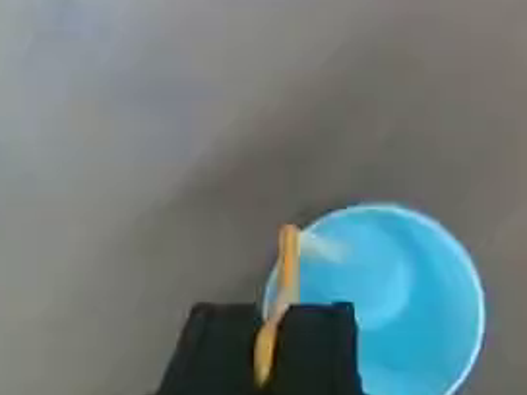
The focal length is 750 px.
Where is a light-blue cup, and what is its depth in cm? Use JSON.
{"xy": [382, 256], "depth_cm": 33.4}
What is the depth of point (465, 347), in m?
0.294
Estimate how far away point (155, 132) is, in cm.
32.1
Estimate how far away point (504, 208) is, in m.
0.353
